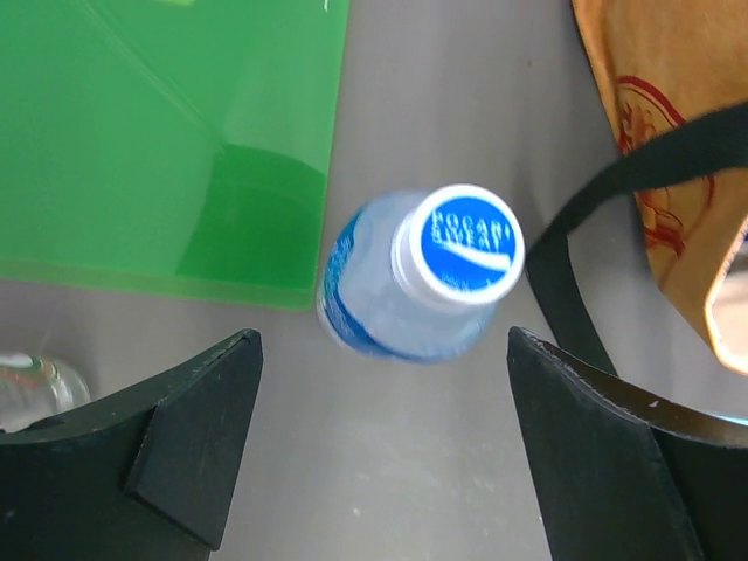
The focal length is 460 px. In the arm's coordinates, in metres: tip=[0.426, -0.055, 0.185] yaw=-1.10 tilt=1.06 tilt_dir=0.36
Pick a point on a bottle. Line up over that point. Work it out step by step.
Bottle: at (422, 265)
Where the gripper would land: (382, 340)
Error right in the picture ~ 0.002 m
Error up in the picture ~ 0.015 m
Picture right, in the arm's axes = (cos(yaw), sin(yaw)) = (cos(-1.10), sin(-1.10)) = (0.454, -0.891)
Picture up, in the arm's axes = (-sin(yaw), cos(yaw)) = (0.891, 0.454)
Move = error right * picture right + error up * picture up = 0.002 * (0.454, -0.891) + 0.015 * (0.891, 0.454) = (0.014, 0.005) m
Target = tip + move = (0.426, -0.055) + (0.014, 0.005) = (0.440, -0.050) m
Length of the move = sqrt(0.014**2 + 0.005**2) = 0.015 m
Lined up before the move (within 0.02 m)? 0.015 < 0.02, so yes
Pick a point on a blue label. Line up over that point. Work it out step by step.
Blue label: at (469, 239)
Where the gripper would land: (382, 340)
Error right in the picture ~ 0.013 m
Error up in the picture ~ 0.021 m
Picture right, in the arm's axes = (cos(yaw), sin(yaw)) = (cos(-1.10), sin(-1.10)) = (0.454, -0.891)
Picture up, in the arm's axes = (-sin(yaw), cos(yaw)) = (0.891, 0.454)
Move = error right * picture right + error up * picture up = 0.013 * (0.454, -0.891) + 0.021 * (0.891, 0.454) = (0.025, -0.002) m
Target = tip + move = (0.426, -0.055) + (0.025, -0.002) = (0.451, -0.057) m
Length of the move = sqrt(0.025**2 + (-0.002)**2) = 0.025 m
Lined up before the move (within 0.02 m)? 0.025 >= 0.02, so no
